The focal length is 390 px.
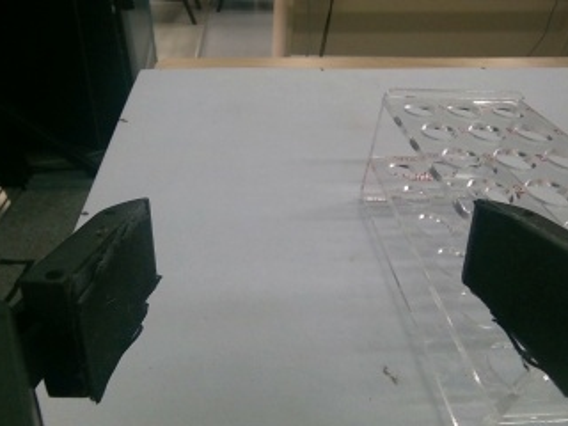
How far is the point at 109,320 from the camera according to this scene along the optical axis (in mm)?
72

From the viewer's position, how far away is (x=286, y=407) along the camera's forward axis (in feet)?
0.499

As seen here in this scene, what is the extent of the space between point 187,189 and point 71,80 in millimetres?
1177

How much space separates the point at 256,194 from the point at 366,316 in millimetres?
108

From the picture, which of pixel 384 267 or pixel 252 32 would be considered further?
pixel 252 32

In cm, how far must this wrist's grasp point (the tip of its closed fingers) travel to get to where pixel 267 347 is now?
8.4

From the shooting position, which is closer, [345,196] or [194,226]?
[194,226]

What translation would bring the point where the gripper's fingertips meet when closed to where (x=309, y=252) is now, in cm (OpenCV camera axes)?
(0.9, 2.0, 10.6)

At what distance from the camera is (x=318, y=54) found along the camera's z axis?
1.557 metres

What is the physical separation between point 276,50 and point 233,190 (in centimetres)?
184.3

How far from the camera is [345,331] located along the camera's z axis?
7.11 inches

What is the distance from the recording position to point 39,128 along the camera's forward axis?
3.896 ft

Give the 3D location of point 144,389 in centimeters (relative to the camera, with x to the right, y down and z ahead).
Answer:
(-5.6, 7.2, 15.3)

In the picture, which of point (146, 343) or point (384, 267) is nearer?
point (146, 343)

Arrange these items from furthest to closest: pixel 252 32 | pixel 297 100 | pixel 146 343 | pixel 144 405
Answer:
pixel 252 32, pixel 297 100, pixel 146 343, pixel 144 405

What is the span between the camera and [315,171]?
278 mm

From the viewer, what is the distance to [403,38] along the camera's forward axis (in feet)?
5.046

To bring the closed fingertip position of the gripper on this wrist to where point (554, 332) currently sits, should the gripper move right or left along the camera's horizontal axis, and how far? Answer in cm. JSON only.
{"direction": "right", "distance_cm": 4.7}

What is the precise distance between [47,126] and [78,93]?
0.614 ft

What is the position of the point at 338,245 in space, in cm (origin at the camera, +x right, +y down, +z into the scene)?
(3.1, 1.9, 22.3)

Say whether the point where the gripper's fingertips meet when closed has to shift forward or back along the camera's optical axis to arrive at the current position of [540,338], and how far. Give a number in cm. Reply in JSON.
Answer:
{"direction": "back", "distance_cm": 3.2}

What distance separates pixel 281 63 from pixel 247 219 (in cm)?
34.4

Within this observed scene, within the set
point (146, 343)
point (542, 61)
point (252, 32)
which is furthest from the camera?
point (252, 32)

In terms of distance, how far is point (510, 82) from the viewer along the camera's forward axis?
0.438m

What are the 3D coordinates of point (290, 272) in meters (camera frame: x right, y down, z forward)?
(0.003, 0.032, 0.206)

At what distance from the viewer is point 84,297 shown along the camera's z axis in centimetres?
6.3

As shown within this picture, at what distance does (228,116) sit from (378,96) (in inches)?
6.14
